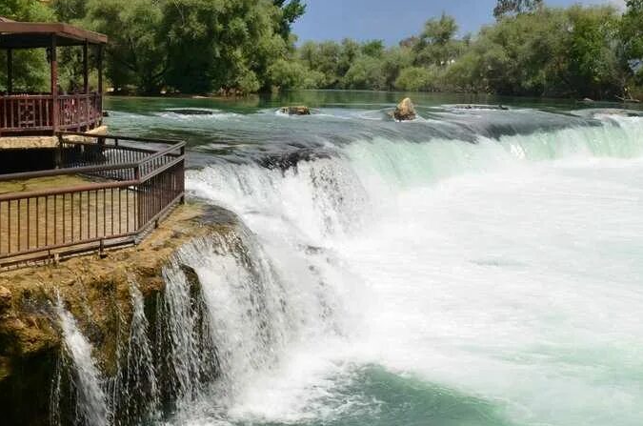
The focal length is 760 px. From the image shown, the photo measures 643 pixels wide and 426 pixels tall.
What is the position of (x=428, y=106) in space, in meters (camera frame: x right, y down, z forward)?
(7.37, -7.42, 52.88)

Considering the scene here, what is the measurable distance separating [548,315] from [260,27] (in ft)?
162

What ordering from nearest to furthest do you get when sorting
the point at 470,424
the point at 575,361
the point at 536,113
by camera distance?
1. the point at 470,424
2. the point at 575,361
3. the point at 536,113

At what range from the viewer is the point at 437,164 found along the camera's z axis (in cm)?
2554

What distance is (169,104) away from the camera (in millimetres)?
46200

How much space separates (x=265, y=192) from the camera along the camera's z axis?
16.9m

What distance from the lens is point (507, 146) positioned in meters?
30.3

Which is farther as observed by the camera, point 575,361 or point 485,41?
point 485,41

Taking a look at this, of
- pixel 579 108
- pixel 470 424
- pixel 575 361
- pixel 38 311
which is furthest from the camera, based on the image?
pixel 579 108

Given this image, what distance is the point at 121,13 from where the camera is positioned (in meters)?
54.1

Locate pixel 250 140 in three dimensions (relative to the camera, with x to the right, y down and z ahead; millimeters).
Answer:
(-2211, -2243, 23439)

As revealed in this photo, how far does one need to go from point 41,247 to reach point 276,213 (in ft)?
26.2

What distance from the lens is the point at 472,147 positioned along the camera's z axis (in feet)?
92.5

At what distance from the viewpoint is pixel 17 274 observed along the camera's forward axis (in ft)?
25.1

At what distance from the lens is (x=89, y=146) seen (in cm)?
1621

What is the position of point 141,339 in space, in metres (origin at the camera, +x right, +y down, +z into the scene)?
(-1.97, 1.38, 8.40)

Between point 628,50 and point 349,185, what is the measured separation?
184 ft

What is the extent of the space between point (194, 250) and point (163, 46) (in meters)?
47.9

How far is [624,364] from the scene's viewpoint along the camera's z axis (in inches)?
434

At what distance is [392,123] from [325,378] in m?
22.0

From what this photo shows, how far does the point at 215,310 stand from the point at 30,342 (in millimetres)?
2886

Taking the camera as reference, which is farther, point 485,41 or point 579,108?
point 485,41

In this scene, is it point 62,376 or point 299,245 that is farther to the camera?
point 299,245
